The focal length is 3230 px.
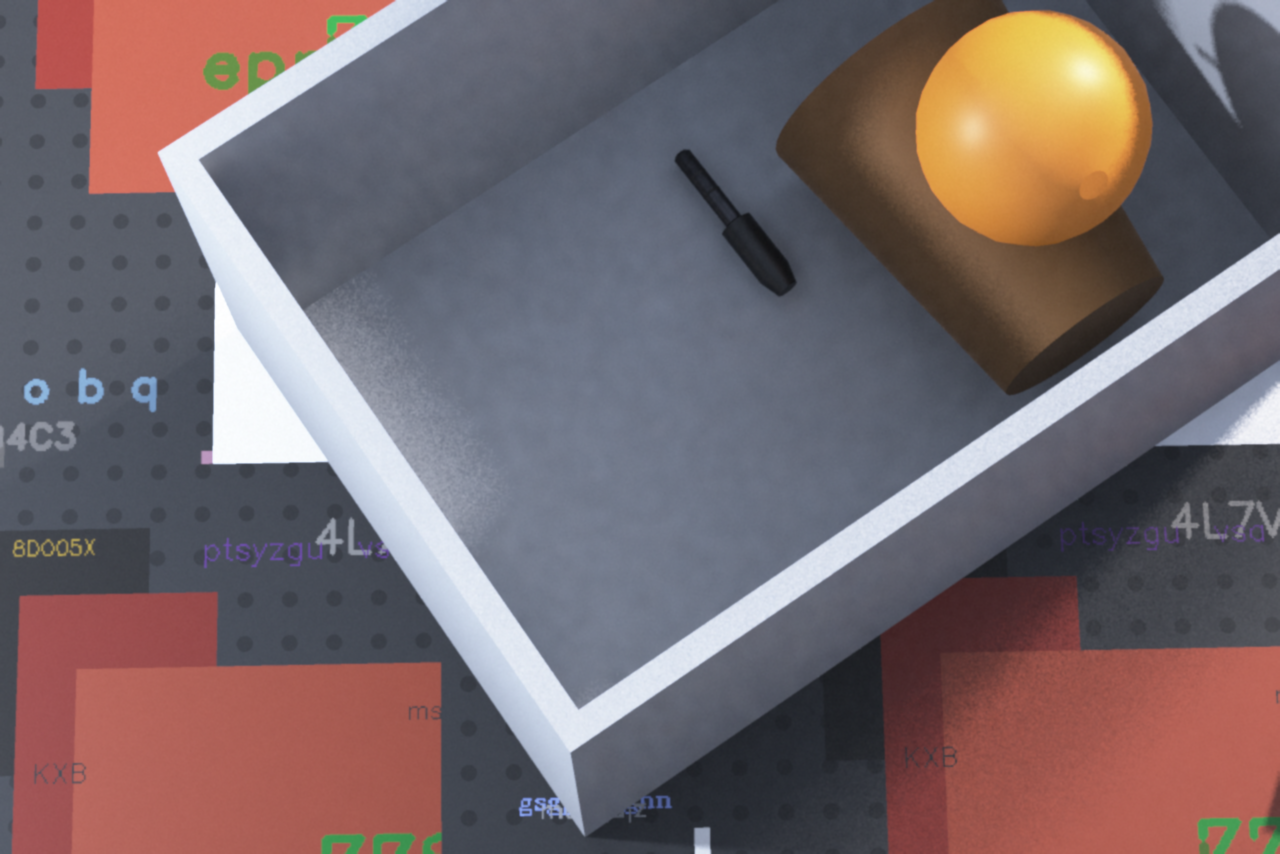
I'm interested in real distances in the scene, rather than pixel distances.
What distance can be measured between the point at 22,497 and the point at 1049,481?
327 mm

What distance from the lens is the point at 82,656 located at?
101.8 centimetres

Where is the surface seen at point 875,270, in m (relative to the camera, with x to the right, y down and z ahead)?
(0.076, -0.051, 1.046)

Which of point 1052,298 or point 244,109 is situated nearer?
point 244,109

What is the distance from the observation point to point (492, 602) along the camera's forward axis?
33.42 inches

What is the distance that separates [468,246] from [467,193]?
1.7 cm

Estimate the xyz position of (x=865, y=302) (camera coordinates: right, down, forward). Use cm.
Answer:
(7.3, -4.0, 104.3)

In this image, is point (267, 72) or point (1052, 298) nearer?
point (1052, 298)

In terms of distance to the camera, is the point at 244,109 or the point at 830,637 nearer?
the point at 244,109

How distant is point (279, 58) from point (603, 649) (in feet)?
0.743

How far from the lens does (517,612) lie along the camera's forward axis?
101.8 centimetres

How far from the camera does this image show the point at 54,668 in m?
1.018

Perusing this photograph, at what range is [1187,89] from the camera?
40.72 inches

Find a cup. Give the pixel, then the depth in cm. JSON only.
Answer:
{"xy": [936, 254], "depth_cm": 98.0}

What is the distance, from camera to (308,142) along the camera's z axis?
0.920m

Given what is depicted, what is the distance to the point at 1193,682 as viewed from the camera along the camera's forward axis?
3.328ft

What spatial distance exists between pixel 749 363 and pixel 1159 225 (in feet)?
0.463

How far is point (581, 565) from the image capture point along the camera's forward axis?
102.2 cm
